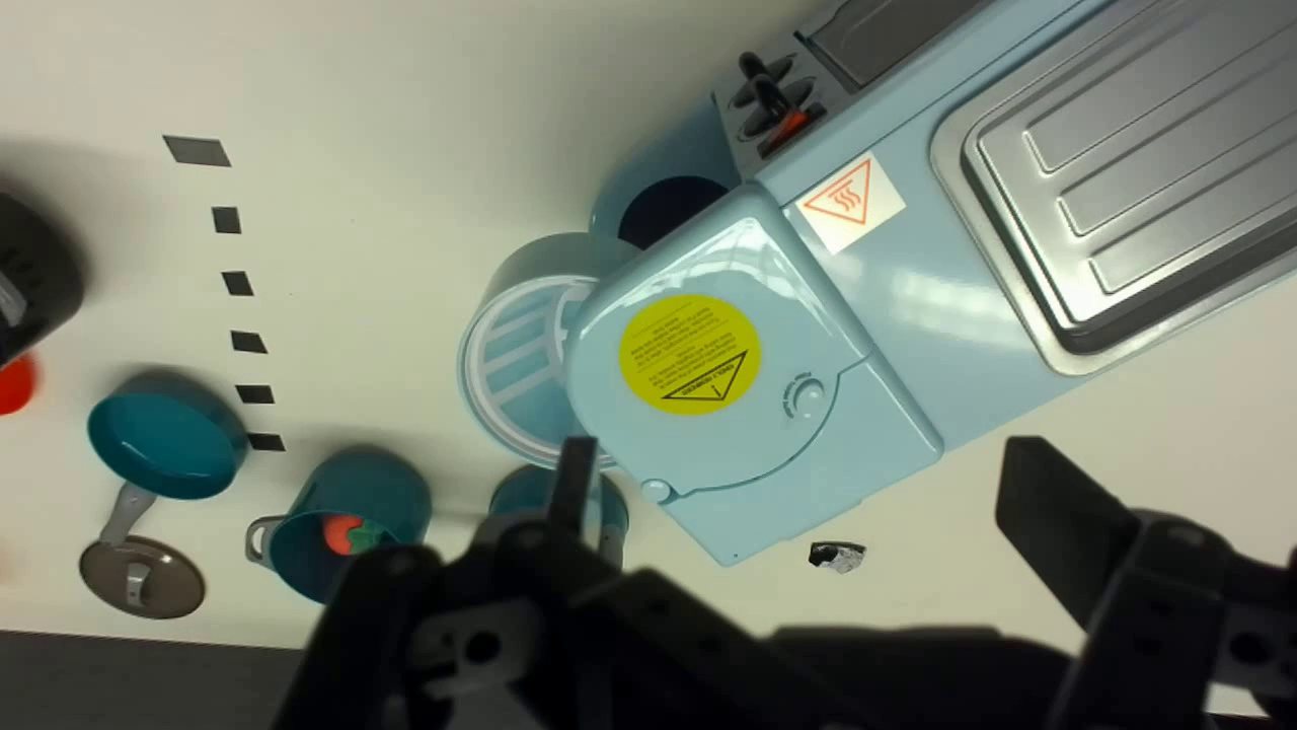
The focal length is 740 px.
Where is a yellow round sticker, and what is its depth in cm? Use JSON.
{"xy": [691, 346], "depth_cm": 33.7}
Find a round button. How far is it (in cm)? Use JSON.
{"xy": [808, 396], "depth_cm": 35.0}
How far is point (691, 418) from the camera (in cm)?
35.9
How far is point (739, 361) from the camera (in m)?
0.341
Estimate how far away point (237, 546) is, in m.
0.705
